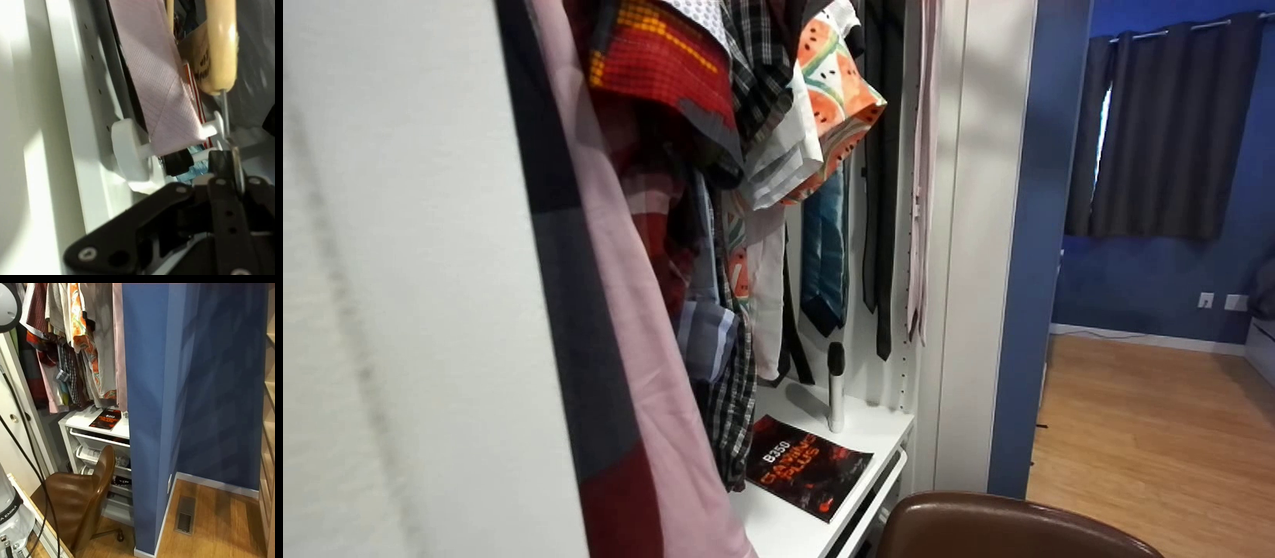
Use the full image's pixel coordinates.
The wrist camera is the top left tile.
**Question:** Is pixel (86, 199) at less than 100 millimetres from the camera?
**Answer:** No.

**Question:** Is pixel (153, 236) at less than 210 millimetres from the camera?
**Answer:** Yes.

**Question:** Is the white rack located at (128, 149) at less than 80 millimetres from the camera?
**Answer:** No.

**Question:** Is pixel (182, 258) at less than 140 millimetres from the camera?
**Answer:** Yes.

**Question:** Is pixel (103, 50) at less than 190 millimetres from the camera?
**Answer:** No.

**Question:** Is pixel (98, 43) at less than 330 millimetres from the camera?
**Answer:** Yes.

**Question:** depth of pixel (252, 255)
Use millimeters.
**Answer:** 72

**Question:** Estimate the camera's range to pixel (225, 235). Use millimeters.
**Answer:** 83

